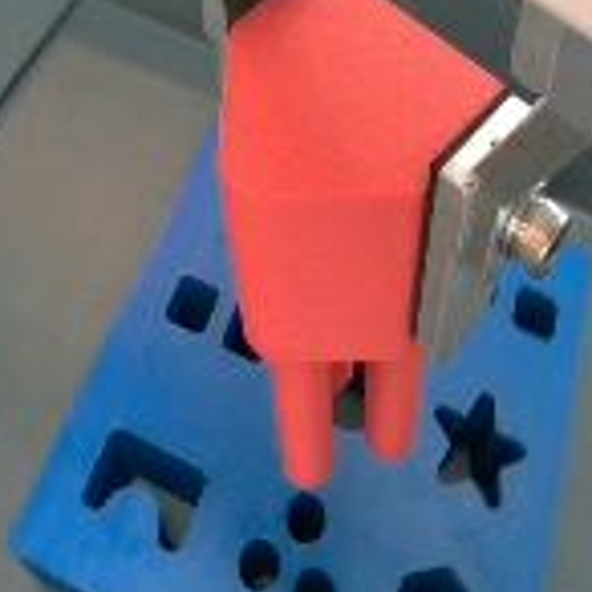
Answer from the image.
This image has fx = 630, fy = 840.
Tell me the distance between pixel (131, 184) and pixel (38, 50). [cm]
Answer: 12.4 cm
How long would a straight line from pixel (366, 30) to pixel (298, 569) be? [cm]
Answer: 19.6 cm
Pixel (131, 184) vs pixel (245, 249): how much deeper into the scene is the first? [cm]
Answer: 31.1 cm
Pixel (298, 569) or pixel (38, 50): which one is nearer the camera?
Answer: pixel (298, 569)
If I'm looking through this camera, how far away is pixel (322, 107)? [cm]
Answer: 12.2 cm
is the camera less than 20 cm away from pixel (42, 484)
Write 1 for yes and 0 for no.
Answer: 0
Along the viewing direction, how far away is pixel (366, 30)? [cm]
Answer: 13.5 cm
